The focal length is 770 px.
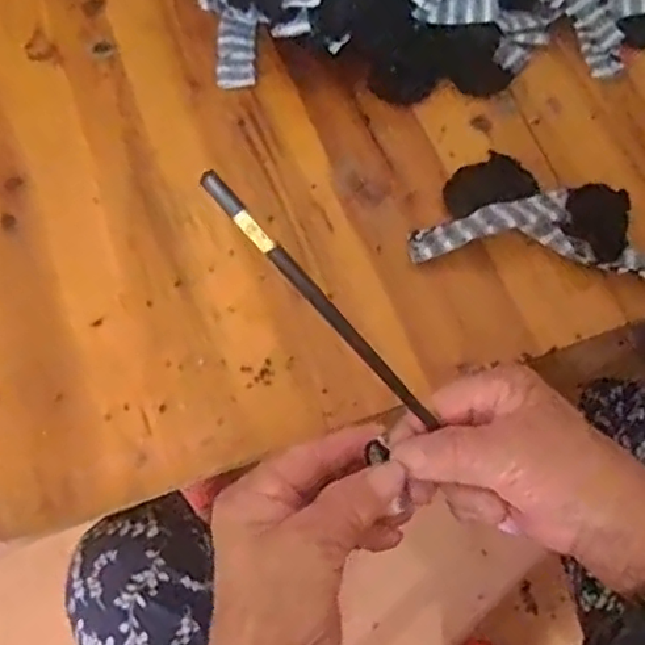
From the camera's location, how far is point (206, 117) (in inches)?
26.13

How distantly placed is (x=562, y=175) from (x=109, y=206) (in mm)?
379

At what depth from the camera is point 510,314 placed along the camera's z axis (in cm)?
59.7

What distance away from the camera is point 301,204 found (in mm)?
635

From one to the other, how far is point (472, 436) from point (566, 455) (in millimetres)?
42

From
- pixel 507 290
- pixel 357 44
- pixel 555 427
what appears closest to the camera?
pixel 555 427

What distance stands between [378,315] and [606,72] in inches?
12.60

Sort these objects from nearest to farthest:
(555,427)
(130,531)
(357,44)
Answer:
1. (555,427)
2. (130,531)
3. (357,44)

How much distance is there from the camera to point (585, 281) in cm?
59.9

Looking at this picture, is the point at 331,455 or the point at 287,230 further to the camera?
the point at 287,230

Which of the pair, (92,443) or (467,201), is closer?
(92,443)

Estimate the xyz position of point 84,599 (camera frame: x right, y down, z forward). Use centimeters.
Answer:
(-15.7, 18.4, 52.1)

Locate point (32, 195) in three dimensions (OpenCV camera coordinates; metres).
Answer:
(-0.234, -0.103, 0.629)

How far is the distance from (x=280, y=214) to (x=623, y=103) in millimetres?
331

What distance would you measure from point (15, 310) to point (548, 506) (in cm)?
42.4

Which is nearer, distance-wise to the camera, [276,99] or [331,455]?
[331,455]

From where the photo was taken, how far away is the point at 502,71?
2.229ft

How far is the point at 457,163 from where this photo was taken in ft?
2.123

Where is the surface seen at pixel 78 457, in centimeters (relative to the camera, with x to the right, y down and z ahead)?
(-16.9, 9.4, 54.2)

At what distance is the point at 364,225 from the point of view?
0.624 m

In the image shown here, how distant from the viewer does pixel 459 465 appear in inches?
13.36

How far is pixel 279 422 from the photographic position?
0.556 metres

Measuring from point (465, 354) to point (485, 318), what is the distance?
3.4cm
